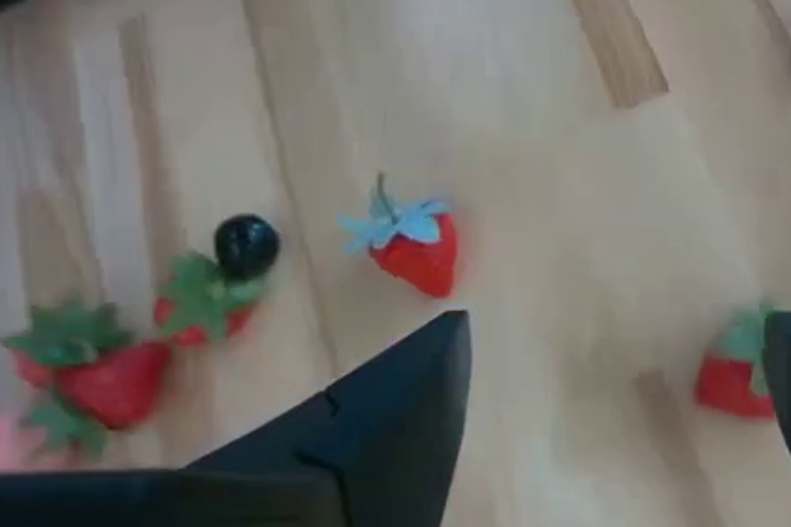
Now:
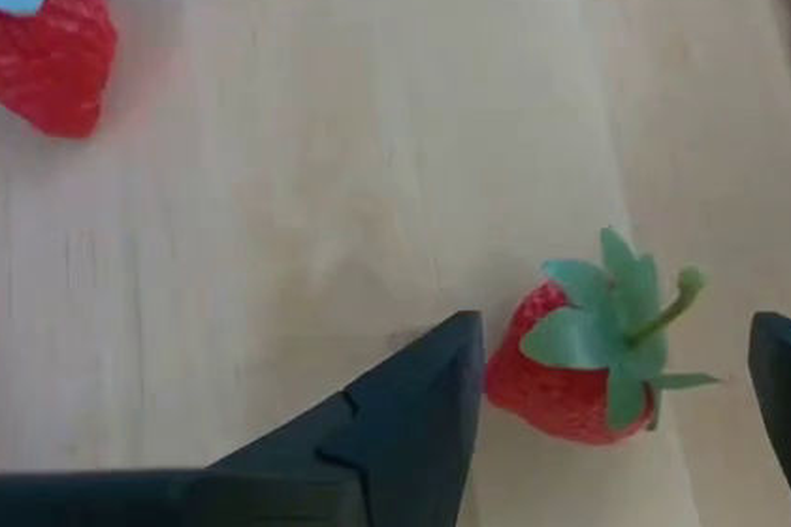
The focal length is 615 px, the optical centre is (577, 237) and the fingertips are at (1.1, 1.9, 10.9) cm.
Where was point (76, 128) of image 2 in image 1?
[445, 292]
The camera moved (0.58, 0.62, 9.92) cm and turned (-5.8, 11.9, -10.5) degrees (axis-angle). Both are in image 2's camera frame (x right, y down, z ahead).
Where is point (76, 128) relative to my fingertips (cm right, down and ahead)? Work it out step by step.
Match in image 1: (445, 292)
Lens distortion: small
With the camera's turn undone = (445, 292) rotated by (5.8, -11.9, 10.5) degrees = (301, 192)
Parallax in x = 301 − 76 = 225 px
Pixels from centre = 301 − 577 = -276 px
Depth = (focal length × move right − pixels from centre × move ahead) ÷ parallax = (615 × 0.58 − (-276) × 9.92) ÷ 225 = (356.7 − (-2737.92)) ÷ 225 = 3094.62 ÷ 225 = 13.8 cm
Right of the camera ≈ -11.4 cm
Down from the camera ≈ -2.5 cm
Offset = (right, down, depth) − fingertips = (-11.4, -2.5, 13.8) − (1.1, 1.9, 10.9) = (-12.5, -4.4, 2.9) cm
If I closed now, would that point be between the fingertips? no
